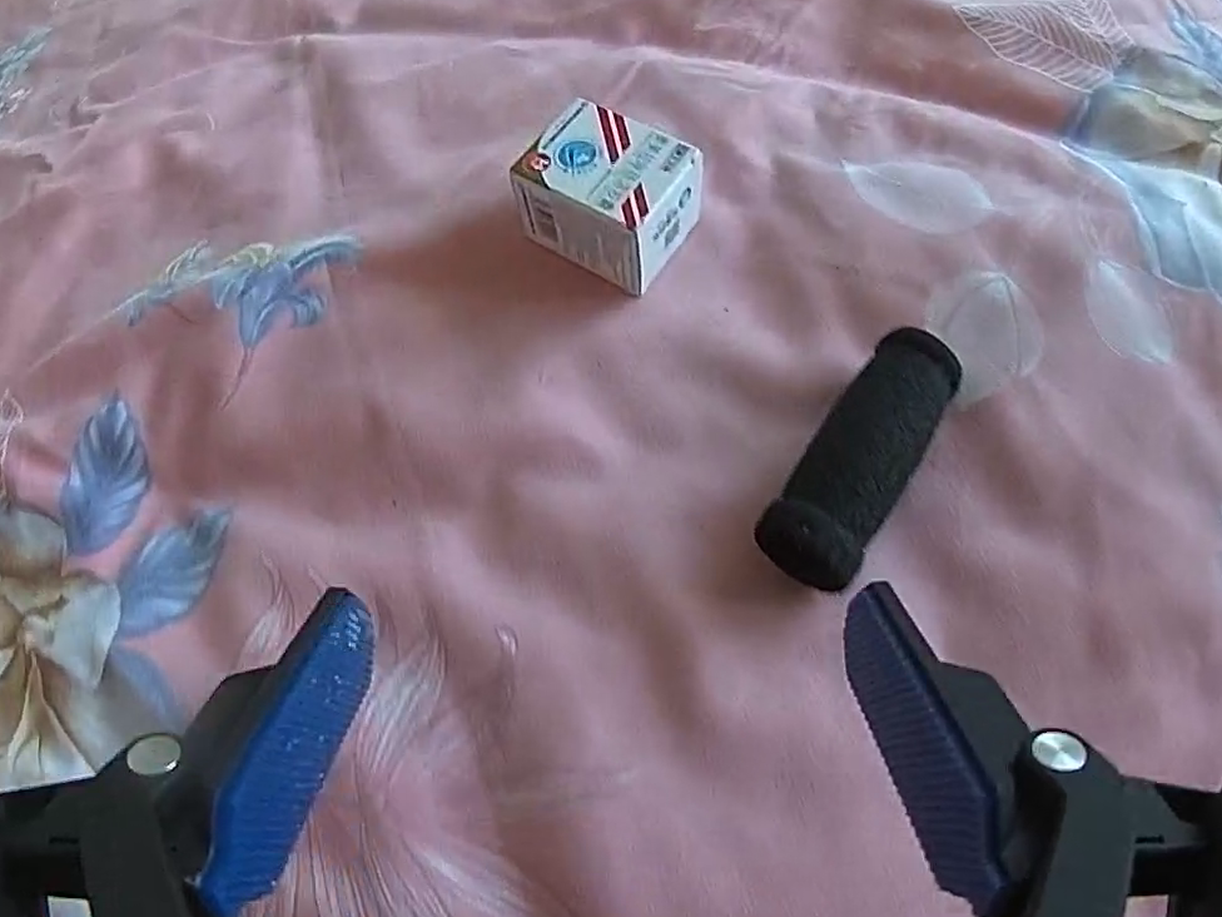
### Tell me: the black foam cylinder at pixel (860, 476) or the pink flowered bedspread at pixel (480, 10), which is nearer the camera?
The black foam cylinder, I think.

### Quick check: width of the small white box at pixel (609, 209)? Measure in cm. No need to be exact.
Probably around 7 cm.

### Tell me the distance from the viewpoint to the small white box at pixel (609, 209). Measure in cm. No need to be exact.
That's 25 cm.

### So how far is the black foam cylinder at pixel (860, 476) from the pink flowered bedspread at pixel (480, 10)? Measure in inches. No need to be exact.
Best guess: 14 in.

